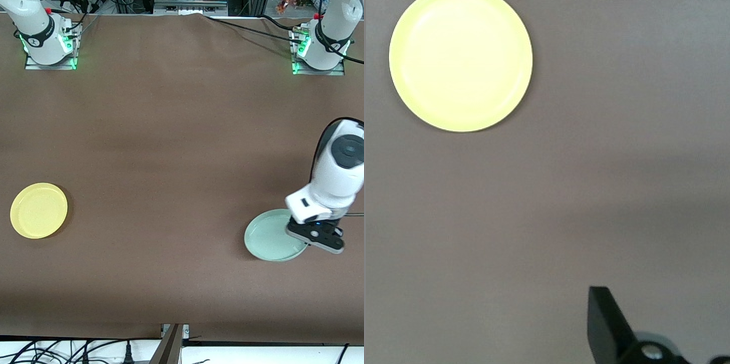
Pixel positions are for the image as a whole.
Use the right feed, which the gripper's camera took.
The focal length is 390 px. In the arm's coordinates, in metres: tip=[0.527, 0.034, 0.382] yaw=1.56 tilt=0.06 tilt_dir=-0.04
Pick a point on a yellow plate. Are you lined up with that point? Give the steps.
Yellow plate: at (462, 57)
Where the gripper would land: (493, 149)
Offset right in the image ≈ -0.040 m
Offset up in the image ≈ 0.125 m
Image right, in the arm's axes = (cos(yaw), sin(yaw)) = (cos(1.56), sin(1.56)) = (0.011, 1.000)
Image up, in the arm's axes = (-sin(yaw), cos(yaw)) = (-1.000, 0.011)
Move = offset right · image right + offset up · image up = -0.040 · (0.011, 1.000) + 0.125 · (-1.000, 0.011) = (-0.125, -0.039) m
Target = tip + move = (0.527, 0.034) + (-0.125, -0.039) = (0.402, -0.005) m
Distance to move = √((-0.125)² + (-0.039)²) = 0.131 m
Lined up (within 0.02 m)? 0.131 ≥ 0.02, so no
